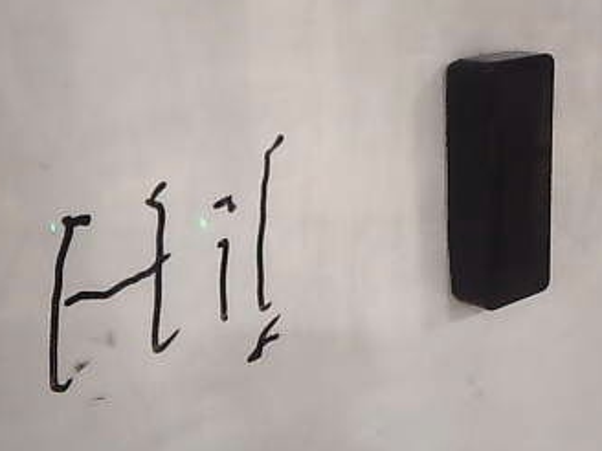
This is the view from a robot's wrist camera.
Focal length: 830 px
<question>Give the depth of the surface at column 208, row 261 relative to the camera. Roughly is fine.</question>
<answer>34 cm</answer>
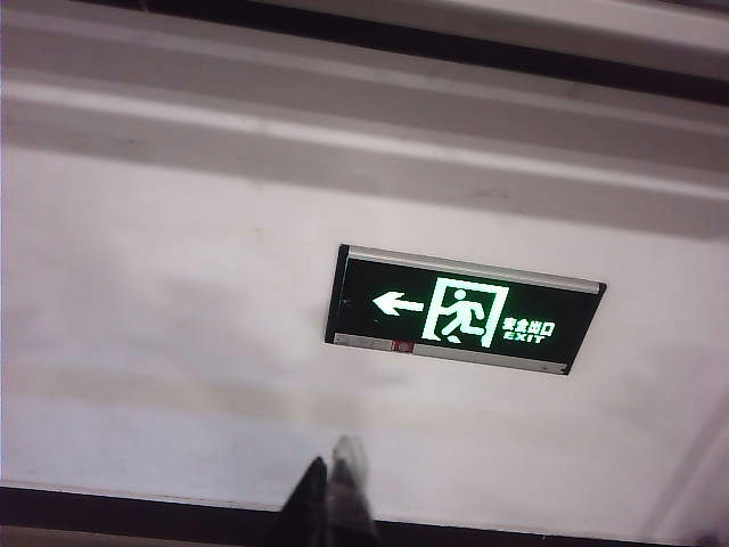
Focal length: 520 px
<question>Give the depth of the surface at column 556, row 25 relative to the camera. Roughly is fine.</question>
<answer>28 cm</answer>
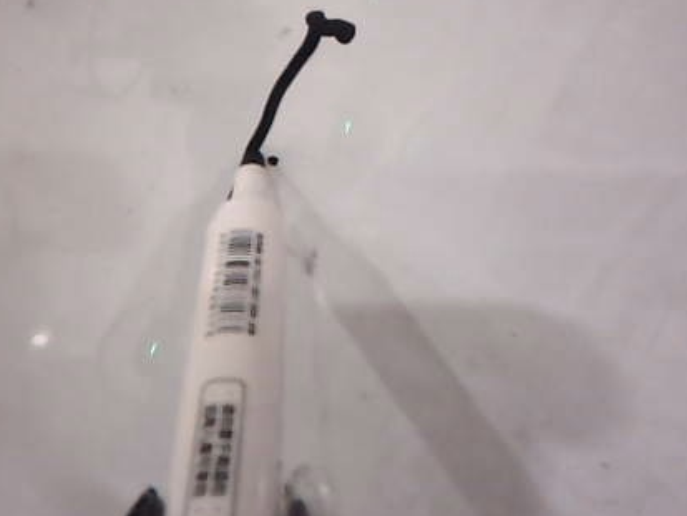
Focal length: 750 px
<question>Give the depth of the whiteboard @ column 540, row 82 relative to the camera. Roughly is fine.</question>
<answer>14 cm</answer>
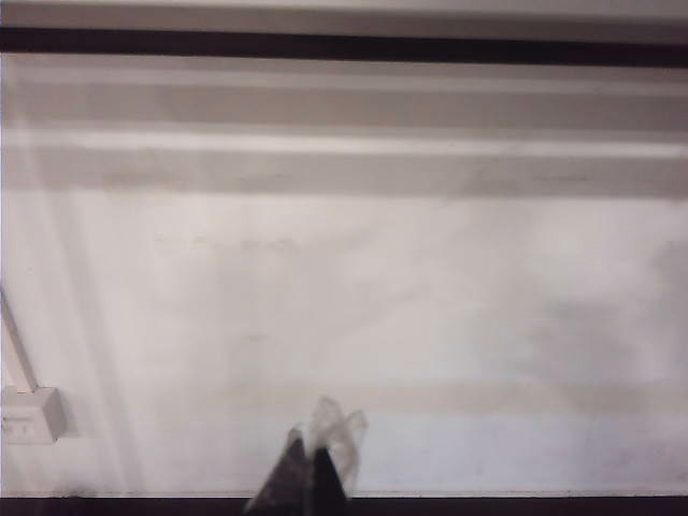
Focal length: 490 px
<question>Give the depth of the white wall socket @ column 31, row 415 relative to the camera. Roughly is fine.</question>
<answer>57 cm</answer>
